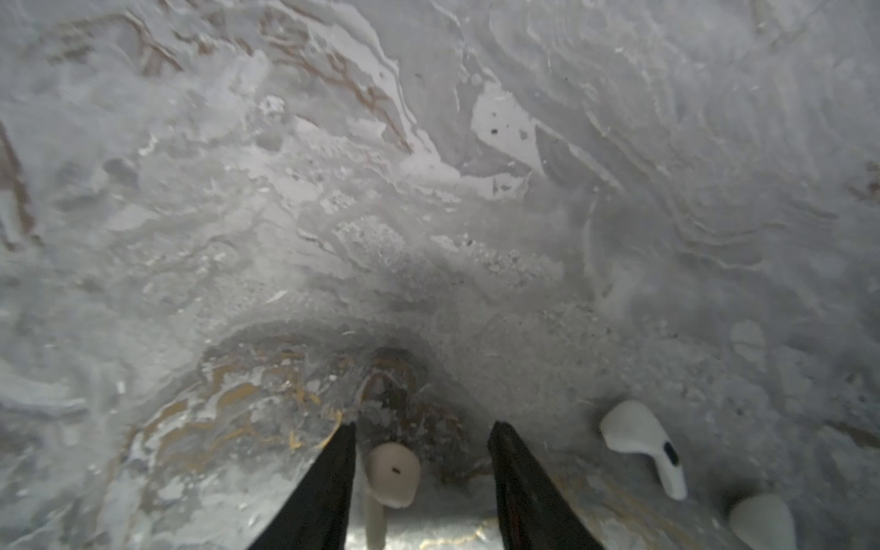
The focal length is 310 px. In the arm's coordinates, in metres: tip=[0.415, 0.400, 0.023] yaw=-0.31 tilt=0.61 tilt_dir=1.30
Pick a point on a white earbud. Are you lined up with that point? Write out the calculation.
White earbud: at (630, 428)
Going straight down, the gripper lands at: (421, 430)
Offset right in the image ≈ 0.065 m
Offset up in the image ≈ 0.004 m
Image right, in the arm's axes = (cos(yaw), sin(yaw)) = (cos(-0.31), sin(-0.31)) = (0.952, -0.305)
Image up, in the arm's axes = (-sin(yaw), cos(yaw)) = (0.305, 0.952)
Move = offset right * image right + offset up * image up = 0.065 * (0.952, -0.305) + 0.004 * (0.305, 0.952) = (0.063, -0.016) m
New position = tip + move = (0.415, 0.400) + (0.063, -0.016) = (0.478, 0.384) m
Length of the move = sqrt(0.063^2 + (-0.016)^2) = 0.065 m
Lined up (within 0.02 m)? 0.065 >= 0.02, so no
